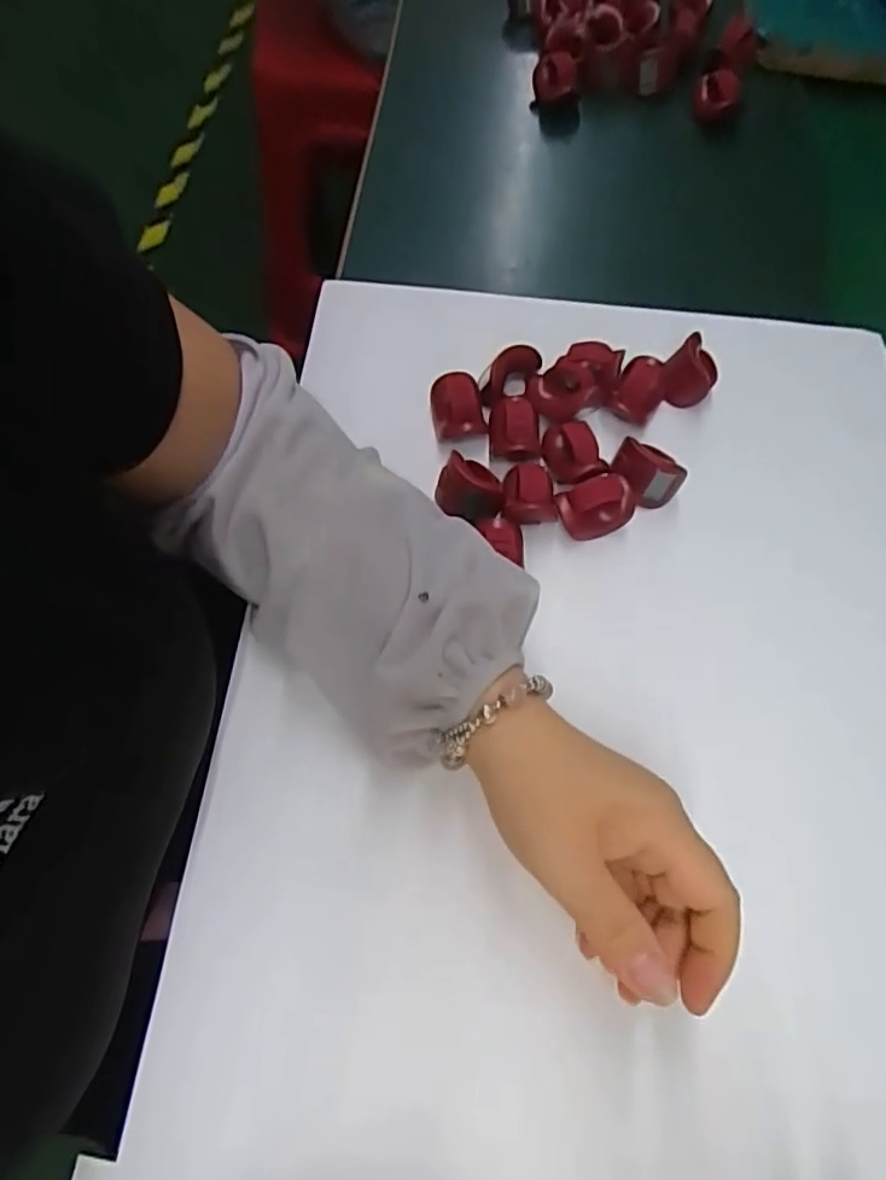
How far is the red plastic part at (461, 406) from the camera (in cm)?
39.3
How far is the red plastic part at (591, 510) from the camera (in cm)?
36.6
